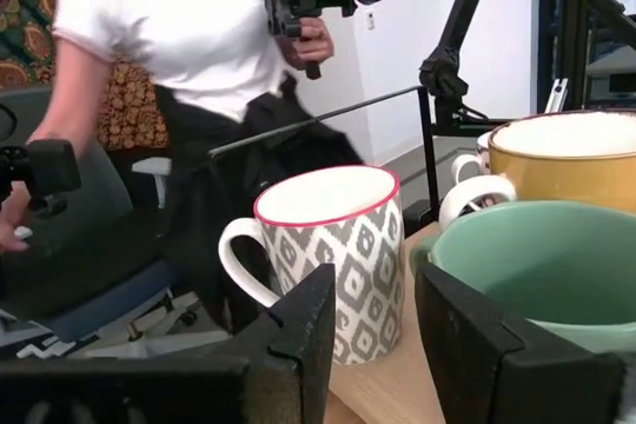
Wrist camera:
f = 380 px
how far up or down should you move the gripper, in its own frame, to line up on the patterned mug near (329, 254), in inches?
1.2in down

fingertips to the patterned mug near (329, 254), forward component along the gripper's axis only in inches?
3.0in

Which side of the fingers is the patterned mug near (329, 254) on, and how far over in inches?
0.7in to the left

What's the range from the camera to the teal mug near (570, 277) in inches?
6.8in

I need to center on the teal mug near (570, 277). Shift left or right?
right

